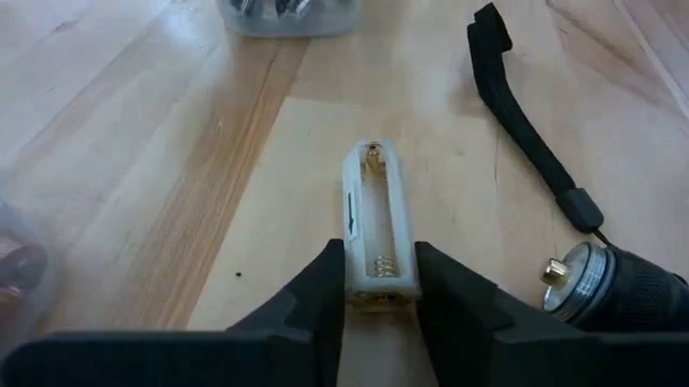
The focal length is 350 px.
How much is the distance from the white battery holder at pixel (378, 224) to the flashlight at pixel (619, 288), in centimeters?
6.6
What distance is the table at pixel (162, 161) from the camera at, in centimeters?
13.2
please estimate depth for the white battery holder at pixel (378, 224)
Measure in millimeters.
105
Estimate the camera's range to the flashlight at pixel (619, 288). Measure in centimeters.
9.0
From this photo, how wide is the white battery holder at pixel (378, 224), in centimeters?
2.0
